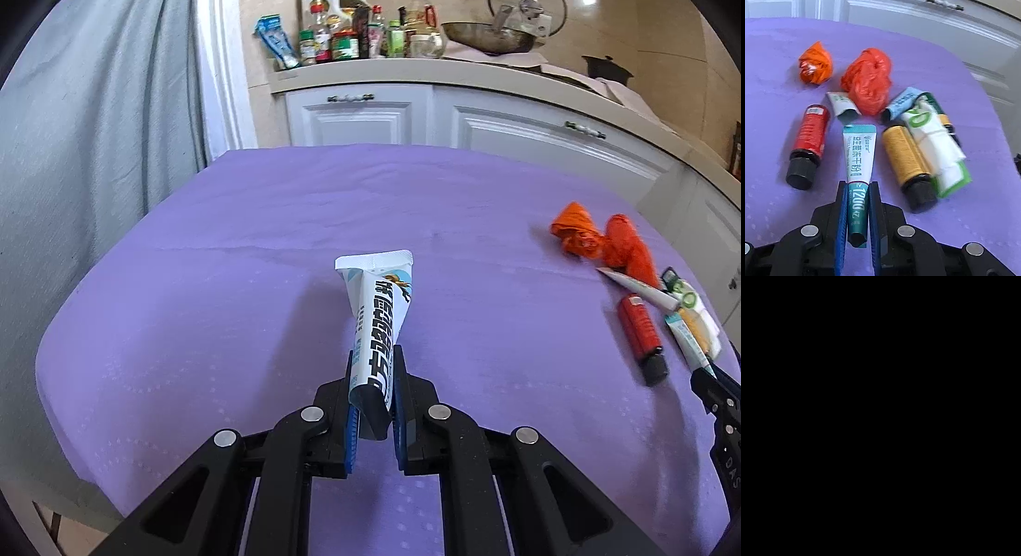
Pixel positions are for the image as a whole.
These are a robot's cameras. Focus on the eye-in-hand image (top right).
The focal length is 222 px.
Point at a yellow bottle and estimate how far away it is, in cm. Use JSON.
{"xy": [903, 153], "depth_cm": 16.0}
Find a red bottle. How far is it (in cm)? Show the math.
Location: (809, 143)
Opposite edges: (794, 143), (823, 150)
Size in pixels = sqrt((823 - 794)^2 + (150 - 143)^2) = 30 px
Real size: about 2.2 cm
Depth = focal length * real size / size in pixels = 222 * 2.2 / 30 = 16.3 cm
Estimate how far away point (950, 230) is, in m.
0.14
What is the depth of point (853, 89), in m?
0.20
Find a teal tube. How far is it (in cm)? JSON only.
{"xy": [858, 168], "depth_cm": 12.6}
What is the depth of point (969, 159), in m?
0.18
